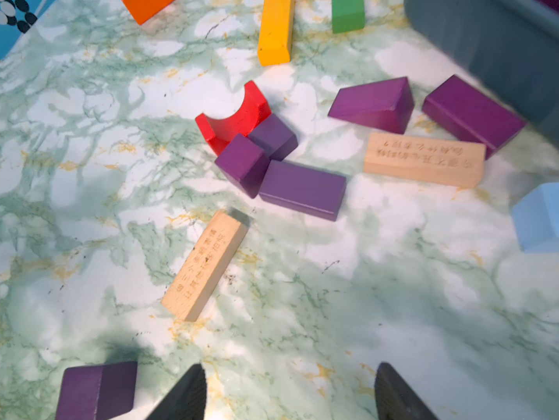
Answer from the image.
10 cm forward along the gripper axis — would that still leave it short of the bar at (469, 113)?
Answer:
yep
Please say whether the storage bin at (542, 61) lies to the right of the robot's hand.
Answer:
yep
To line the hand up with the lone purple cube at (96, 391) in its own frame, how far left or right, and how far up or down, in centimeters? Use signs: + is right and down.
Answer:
-11.9, 7.1
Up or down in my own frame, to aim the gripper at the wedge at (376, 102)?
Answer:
up
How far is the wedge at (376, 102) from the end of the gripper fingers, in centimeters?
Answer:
18.9
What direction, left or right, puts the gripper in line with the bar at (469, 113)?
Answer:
right
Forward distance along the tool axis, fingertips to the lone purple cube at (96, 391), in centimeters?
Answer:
4.1
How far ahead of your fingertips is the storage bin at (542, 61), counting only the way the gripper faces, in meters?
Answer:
0.112
